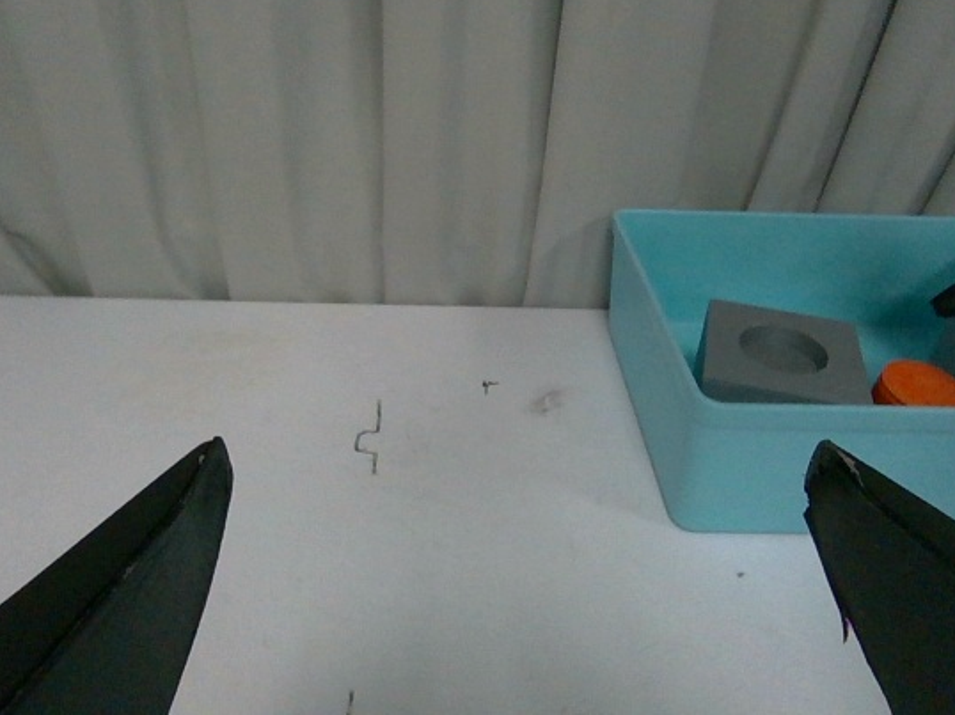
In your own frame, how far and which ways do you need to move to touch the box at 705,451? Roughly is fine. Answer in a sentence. Measured from the fingertips in the gripper frame, the box at 705,451 lies 5 inches to the right, 7 inches down and 8 inches forward.
